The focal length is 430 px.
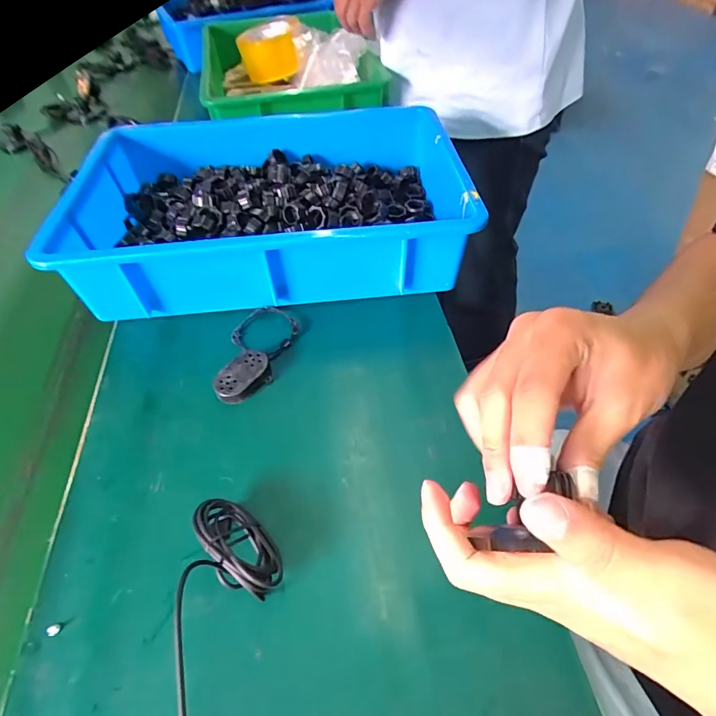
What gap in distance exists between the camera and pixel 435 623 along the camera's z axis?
276 millimetres

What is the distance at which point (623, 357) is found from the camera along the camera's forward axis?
19.9 cm

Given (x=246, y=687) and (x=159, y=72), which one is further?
(x=159, y=72)

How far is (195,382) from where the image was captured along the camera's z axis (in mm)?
396

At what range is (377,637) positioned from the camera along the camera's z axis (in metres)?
0.273

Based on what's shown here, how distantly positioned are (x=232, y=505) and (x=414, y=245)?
26.9 centimetres

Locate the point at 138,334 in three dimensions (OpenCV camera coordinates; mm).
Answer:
(-227, -24, 445)

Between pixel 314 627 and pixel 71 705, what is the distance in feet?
0.476

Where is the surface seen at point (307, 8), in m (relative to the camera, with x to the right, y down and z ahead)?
(-0.105, -0.725, 0.890)

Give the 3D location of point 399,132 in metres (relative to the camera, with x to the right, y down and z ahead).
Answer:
(0.055, -0.299, 0.569)

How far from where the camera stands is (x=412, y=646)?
0.882 ft

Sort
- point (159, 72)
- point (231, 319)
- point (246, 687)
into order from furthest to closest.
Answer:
1. point (159, 72)
2. point (231, 319)
3. point (246, 687)

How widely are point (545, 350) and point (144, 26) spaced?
1539mm

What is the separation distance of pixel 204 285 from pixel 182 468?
17.7cm

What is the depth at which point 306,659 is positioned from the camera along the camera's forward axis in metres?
0.264

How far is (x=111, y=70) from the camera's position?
3.216 ft

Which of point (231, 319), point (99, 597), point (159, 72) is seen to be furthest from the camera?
point (159, 72)

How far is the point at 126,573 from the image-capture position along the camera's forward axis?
0.296 m

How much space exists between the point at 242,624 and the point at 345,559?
0.247 feet

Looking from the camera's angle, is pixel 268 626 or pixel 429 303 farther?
pixel 429 303

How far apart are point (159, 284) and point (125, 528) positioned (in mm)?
219

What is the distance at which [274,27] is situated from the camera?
739mm

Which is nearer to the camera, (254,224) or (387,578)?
(387,578)
